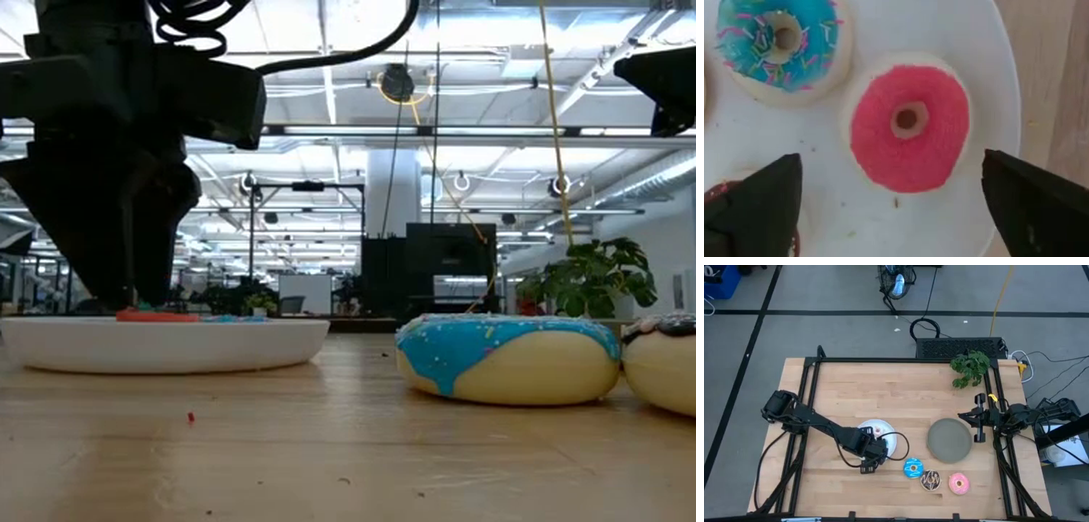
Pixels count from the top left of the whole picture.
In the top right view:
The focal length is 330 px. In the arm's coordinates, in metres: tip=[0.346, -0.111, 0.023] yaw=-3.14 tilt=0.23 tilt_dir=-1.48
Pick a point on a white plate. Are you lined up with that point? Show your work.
White plate: pixel (958, 8)
Spot straight below the gripper: (888, 157)
Offset right in the image ≈ 0.025 m
Offset up in the image ≈ 0.051 m
Image right, in the arm's axes = (cos(yaw), sin(yaw)) = (cos(-3.14), sin(-3.14)) = (-1.000, -0.002)
Image up, in the arm's axes = (-sin(yaw), cos(yaw)) = (0.002, -1.000)
Move = offset right × image right + offset up × image up = 0.025 × (-1.000, -0.002) + 0.051 × (0.002, -1.000) = (-0.025, -0.051) m
Goal = tip + move = (0.346, -0.111) + (-0.025, -0.051) = (0.321, -0.162) m
Distance to move = √((-0.025)² + (-0.051)²) = 0.057 m
Lined up (within 0.02 m)? 0.057 ≥ 0.02, so no
